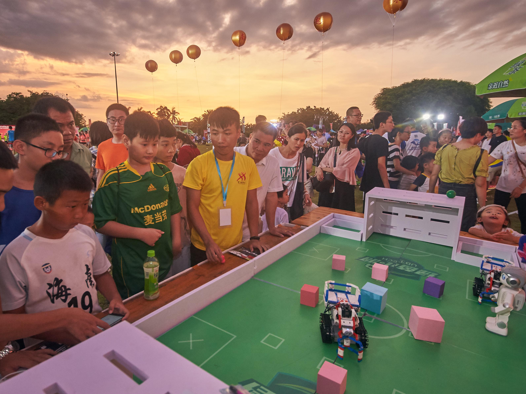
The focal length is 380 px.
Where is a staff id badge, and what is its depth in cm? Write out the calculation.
Position in the image: (225, 210)
Edge pixels: (224, 225), (233, 155)
Size in pixels = sqrt((233 - 224)^2 + (225 - 155)^2) = 71 px
Real size ≈ 39.9 cm
Depth = focal length * real size / size in pixels = 380 * 39.9 / 71 = 213.5 cm
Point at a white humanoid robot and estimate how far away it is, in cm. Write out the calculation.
Position in the image: (508, 299)
Edge pixels: (496, 333), (518, 267)
Size in pixels = sqrt((518 - 496)^2 + (333 - 267)^2) = 70 px
Real size ≈ 27.5 cm
Depth = focal length * real size / size in pixels = 380 * 27.5 / 70 = 149.3 cm
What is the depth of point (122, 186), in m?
1.896
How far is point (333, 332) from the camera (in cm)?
137.0
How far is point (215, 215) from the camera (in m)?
2.201
